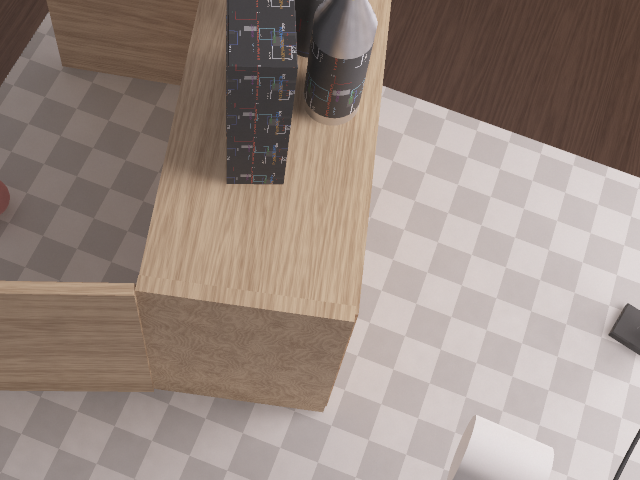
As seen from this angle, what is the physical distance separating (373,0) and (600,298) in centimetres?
54.5

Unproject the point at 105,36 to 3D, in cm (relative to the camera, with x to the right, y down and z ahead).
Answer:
(-30.7, -29.1, 138.3)

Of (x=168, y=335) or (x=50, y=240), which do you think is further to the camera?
(x=50, y=240)

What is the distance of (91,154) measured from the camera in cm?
140.3

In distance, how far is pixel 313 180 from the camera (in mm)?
1044

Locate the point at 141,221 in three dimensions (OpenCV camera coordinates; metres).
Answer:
(-0.252, -0.026, 1.364)

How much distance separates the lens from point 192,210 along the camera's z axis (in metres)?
1.014

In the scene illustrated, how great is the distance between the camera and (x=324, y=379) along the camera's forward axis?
114.6 centimetres

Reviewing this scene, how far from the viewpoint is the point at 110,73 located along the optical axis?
4.799 ft

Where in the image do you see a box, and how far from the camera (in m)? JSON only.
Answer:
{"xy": [259, 88], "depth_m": 0.876}

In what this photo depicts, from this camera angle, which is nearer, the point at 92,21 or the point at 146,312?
the point at 146,312

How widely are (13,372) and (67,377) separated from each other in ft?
0.211

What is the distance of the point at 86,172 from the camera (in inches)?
54.71

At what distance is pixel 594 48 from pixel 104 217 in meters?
1.849

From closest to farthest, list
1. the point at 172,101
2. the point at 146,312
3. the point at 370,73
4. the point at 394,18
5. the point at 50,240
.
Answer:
the point at 146,312 < the point at 370,73 < the point at 50,240 < the point at 172,101 < the point at 394,18

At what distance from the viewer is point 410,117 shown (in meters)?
1.484

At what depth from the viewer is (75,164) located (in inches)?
54.87

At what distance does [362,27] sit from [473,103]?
68.74 inches
